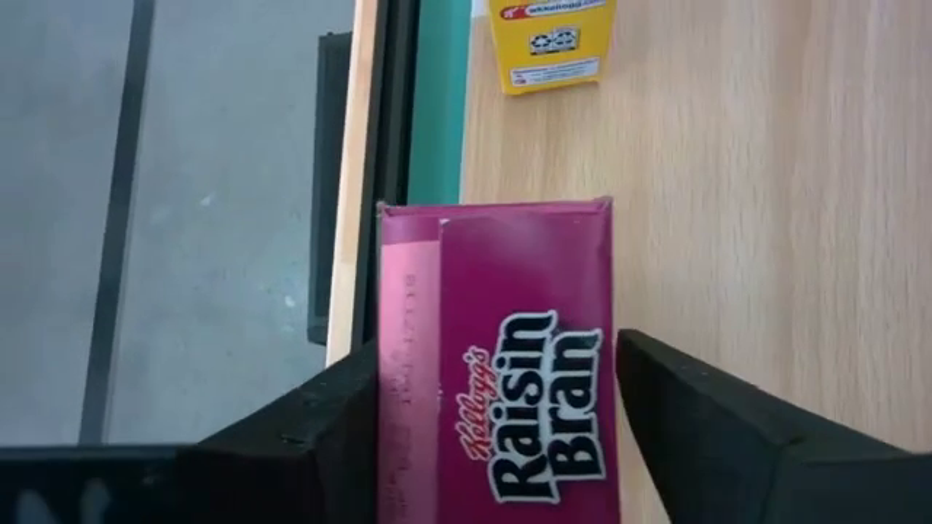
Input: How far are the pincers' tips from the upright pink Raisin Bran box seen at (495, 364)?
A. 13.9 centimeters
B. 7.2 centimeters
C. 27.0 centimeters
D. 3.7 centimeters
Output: D
